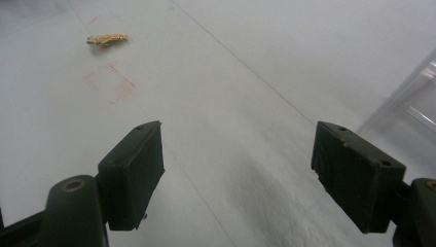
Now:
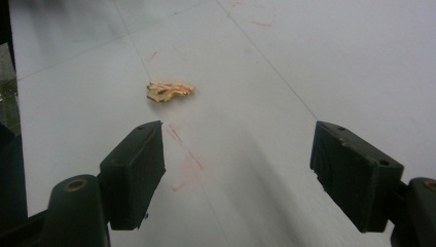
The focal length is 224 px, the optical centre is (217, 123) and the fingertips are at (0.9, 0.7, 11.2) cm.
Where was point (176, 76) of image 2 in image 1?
[112, 31]
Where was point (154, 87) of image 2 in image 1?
[93, 37]
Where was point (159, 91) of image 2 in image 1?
[97, 38]
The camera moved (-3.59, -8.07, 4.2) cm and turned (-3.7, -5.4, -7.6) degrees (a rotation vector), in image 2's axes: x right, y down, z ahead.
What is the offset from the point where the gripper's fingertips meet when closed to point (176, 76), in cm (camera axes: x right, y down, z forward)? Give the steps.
Same point in image 1: (112, 31)
Lens distortion: small
With the camera's turn undone = (112, 31) rotated by (3.7, 5.4, 7.6) degrees = (148, 6)
Shift in y = 6 - 76 = -70 px
Pixels from centre = 6 - 123 = -117 px
Depth = (focal length * move down - pixels from centre * move ahead) / shift = (224 * (-8.07) - (-117) * 4.2) / (-70) = (-1807.68 - (-491.4)) / (-70) = -1316.28 / (-70) = 18.8 cm
Right of the camera = (x - centre x) * depth / focal length = (176 - 217) * 18.8 / 224 = -3.4 cm
Down from the camera = (y - centre y) * depth / focal length = (76 - 123) * 18.8 / 224 = -3.9 cm
From the fingertips = (right, down, depth) - fingertips = (-3.4, -3.9, 18.8) - (0.9, 0.7, 11.2) = (-4.3, -4.6, 7.6) cm
Between the fingers? no
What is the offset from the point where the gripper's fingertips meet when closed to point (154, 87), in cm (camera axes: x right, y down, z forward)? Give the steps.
Same point in image 1: (93, 37)
Lens distortion: small
With the camera's turn undone = (93, 37) rotated by (3.7, 5.4, 7.6) degrees = (129, 10)
Shift in y = 10 - 87 = -77 px
Pixels from centre = 10 - 123 = -113 px
Depth = (focal length * move down - pixels from centre * move ahead) / shift = (224 * (-8.07) - (-113) * 4.2) / (-77) = (-1807.68 - (-474.6)) / (-77) = -1333.08 / (-77) = 17.3 cm
Right of the camera = (x - centre x) * depth / focal length = (154 - 217) * 17.3 / 224 = -4.9 cm
Down from the camera = (y - centre y) * depth / focal length = (87 - 123) * 17.3 / 224 = -2.8 cm
From the fingertips = (right, down, depth) - fingertips = (-4.9, -2.8, 17.3) - (0.9, 0.7, 11.2) = (-5.8, -3.5, 6.1) cm
Between the fingers? no
